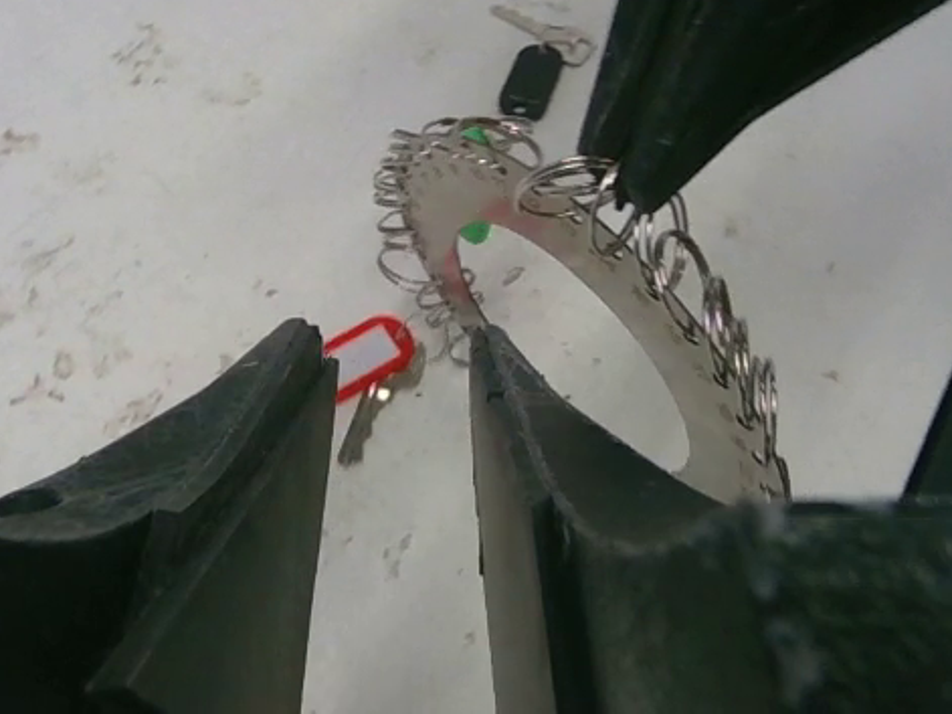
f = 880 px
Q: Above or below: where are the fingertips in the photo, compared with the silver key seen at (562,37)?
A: below
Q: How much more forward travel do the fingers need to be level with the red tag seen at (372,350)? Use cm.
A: 8.7 cm
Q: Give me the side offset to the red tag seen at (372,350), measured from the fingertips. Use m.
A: left: 0.014 m
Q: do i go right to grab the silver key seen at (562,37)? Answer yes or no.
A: yes
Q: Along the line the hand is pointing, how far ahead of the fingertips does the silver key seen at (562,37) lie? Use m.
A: 0.256 m
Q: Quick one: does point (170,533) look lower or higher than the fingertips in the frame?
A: lower
